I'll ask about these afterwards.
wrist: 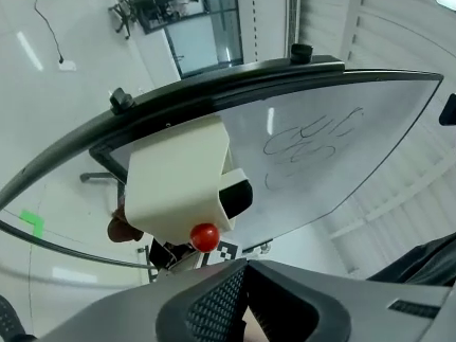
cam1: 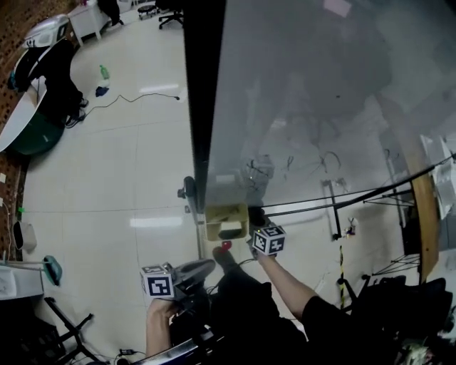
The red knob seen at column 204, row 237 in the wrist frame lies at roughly 0.149m from the camera.
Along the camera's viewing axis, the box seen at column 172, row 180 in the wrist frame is 0.127m out.
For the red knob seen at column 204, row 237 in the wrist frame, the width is 0.029m.
